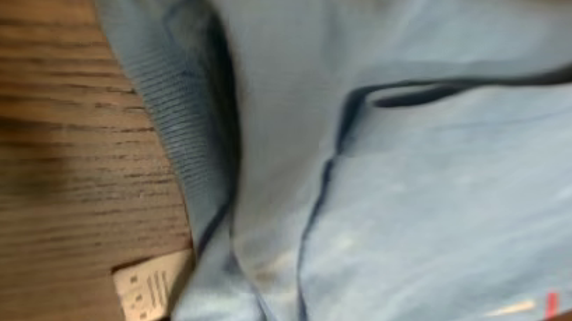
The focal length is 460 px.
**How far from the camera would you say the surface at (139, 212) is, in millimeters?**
112

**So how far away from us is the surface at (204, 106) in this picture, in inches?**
3.9

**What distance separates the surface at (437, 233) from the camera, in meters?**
0.145

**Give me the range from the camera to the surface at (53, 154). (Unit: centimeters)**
9.3

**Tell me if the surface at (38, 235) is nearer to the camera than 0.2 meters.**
Yes

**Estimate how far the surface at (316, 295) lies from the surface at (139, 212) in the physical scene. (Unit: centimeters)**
6.0

